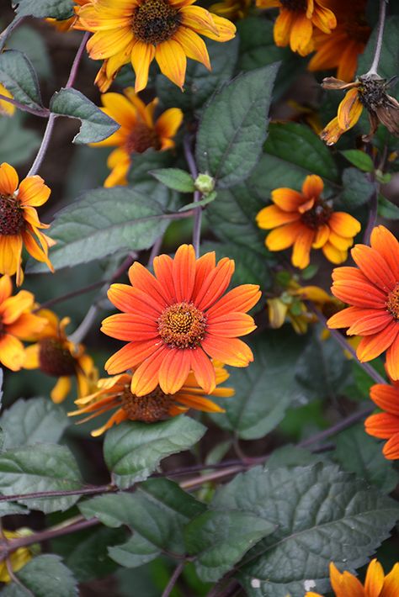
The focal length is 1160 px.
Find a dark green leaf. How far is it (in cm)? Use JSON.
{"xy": [235, 127], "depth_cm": 47.4}
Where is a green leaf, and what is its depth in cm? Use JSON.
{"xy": [104, 227], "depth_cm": 47.4}
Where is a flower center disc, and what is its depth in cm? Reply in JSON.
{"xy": [146, 405], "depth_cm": 45.6}
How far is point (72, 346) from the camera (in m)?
0.526
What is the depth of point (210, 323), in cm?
43.4
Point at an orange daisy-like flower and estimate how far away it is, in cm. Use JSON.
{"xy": [147, 402], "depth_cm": 45.6}
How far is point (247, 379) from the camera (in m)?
0.533
